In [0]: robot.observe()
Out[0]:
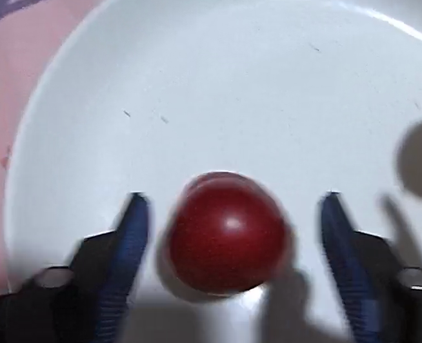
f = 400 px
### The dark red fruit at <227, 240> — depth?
110 millimetres

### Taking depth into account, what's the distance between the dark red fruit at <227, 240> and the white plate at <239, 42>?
103 millimetres

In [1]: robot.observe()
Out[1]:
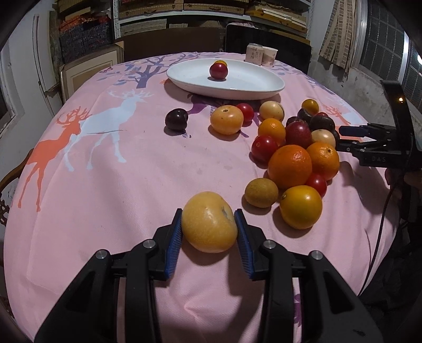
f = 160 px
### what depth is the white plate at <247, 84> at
319 millimetres

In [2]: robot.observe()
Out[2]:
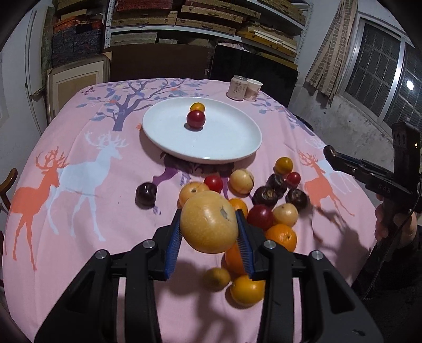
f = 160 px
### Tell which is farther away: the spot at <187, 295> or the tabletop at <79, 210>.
The tabletop at <79, 210>

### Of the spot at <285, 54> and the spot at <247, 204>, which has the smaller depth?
The spot at <247, 204>

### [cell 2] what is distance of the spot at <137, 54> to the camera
945 millimetres

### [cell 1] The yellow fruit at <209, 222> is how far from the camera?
94 millimetres

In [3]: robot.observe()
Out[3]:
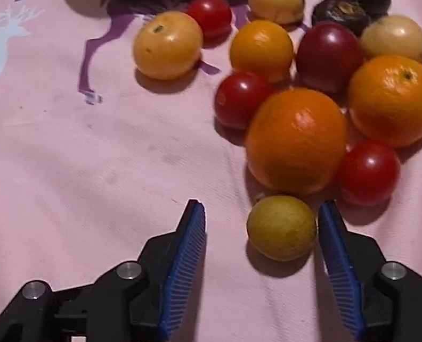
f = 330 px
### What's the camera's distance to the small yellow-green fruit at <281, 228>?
113 millimetres

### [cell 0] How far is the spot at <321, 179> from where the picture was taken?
161 millimetres

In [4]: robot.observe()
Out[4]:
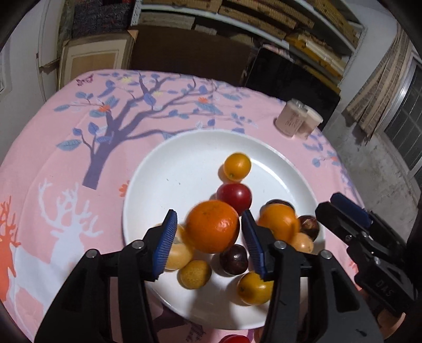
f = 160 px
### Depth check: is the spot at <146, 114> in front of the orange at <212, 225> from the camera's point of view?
No

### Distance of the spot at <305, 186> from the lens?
225 millimetres

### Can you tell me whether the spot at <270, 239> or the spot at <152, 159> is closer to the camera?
The spot at <270, 239>

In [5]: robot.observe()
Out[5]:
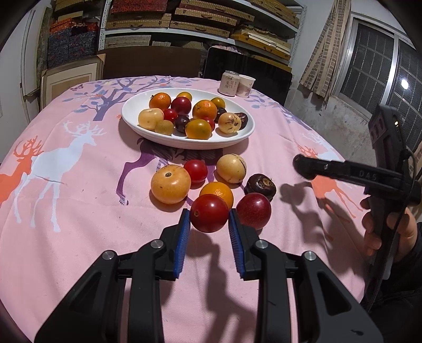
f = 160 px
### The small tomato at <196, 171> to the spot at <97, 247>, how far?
135 millimetres

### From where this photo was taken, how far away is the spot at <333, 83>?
994 millimetres

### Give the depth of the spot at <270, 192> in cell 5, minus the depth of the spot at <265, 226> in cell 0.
79 millimetres

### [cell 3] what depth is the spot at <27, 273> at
133 millimetres

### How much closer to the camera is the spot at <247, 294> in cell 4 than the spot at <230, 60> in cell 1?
264 millimetres

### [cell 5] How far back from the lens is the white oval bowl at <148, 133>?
199 millimetres

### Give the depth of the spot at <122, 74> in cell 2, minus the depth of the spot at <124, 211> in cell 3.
845 millimetres

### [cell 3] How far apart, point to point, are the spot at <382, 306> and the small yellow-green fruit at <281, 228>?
54 millimetres

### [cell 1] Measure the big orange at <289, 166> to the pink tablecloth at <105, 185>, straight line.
173 millimetres

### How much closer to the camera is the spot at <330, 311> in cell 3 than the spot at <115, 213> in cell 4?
41 millimetres

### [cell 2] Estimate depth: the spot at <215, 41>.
1130 millimetres

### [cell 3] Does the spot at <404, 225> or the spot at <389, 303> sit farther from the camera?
The spot at <404, 225>

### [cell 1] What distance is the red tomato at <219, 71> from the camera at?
298 millimetres

